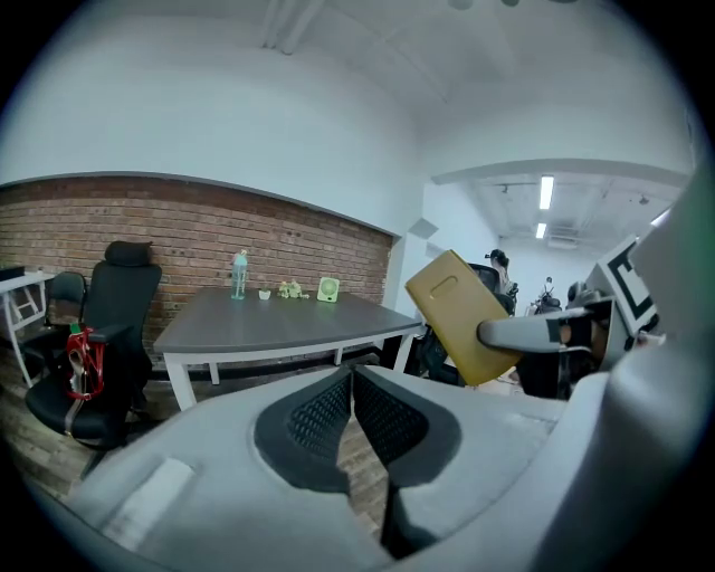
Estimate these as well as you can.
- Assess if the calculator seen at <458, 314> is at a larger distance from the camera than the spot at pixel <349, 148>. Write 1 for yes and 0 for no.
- 0
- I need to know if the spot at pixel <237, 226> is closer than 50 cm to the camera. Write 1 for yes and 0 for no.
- 0
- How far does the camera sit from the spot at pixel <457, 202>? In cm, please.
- It's 258 cm away.
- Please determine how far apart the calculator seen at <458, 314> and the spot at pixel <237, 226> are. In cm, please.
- Roughly 132 cm in a straight line.
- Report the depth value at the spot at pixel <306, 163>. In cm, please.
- I'd say 105 cm.
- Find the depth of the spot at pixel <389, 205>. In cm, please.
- It's roughly 158 cm from the lens.
